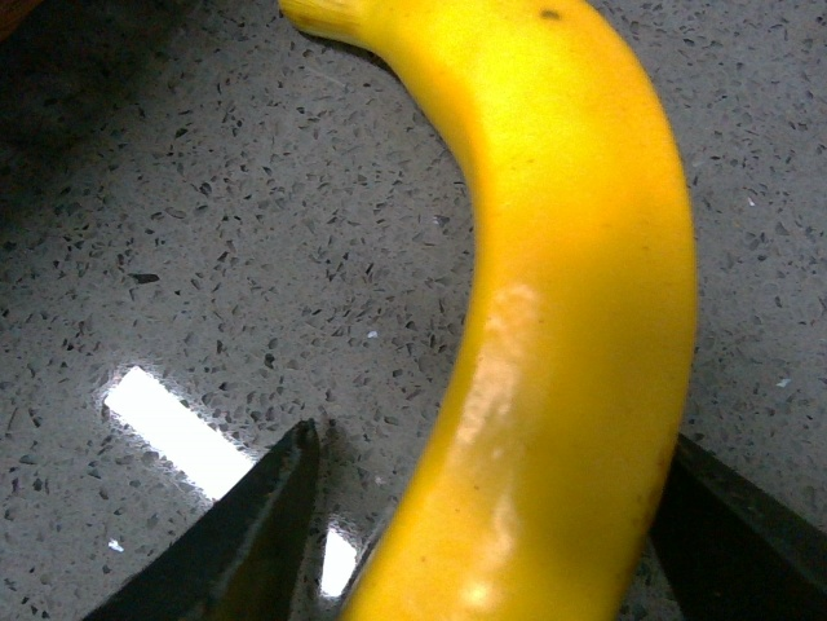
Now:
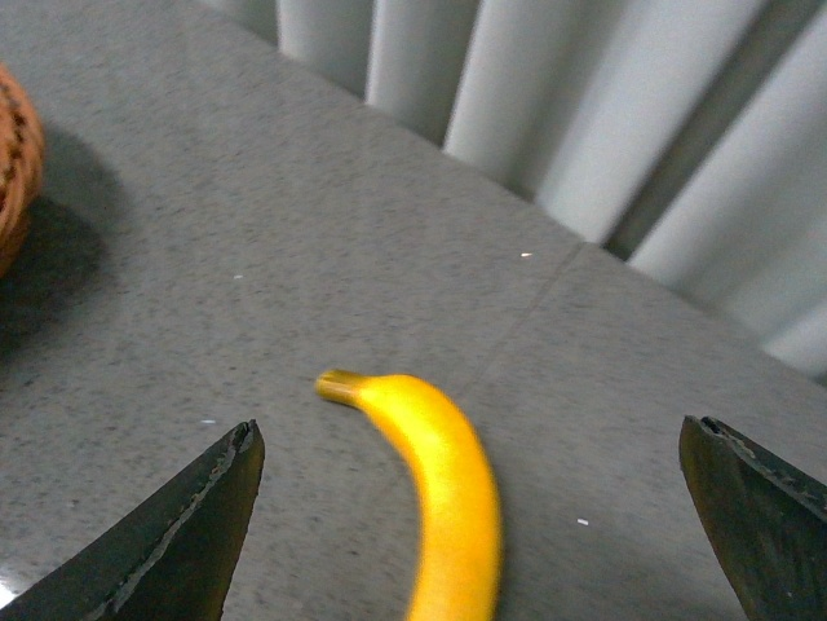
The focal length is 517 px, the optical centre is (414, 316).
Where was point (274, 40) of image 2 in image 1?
out of view
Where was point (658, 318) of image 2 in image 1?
out of view
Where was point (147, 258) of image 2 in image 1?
out of view
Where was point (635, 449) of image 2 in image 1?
out of view
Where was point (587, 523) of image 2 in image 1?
out of view
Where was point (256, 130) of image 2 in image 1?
out of view
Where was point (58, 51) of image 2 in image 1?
out of view
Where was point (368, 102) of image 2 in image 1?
out of view
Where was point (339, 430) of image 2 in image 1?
out of view
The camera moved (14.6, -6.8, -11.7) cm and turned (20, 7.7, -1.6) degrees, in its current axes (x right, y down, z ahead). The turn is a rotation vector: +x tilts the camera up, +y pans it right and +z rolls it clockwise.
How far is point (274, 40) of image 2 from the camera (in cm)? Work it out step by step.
Match in image 1: out of view, so can't triangulate
Estimated depth ≈ 49.3 cm
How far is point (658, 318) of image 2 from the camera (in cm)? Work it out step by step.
Match in image 1: out of view, so can't triangulate
Estimated depth ≈ 36.4 cm
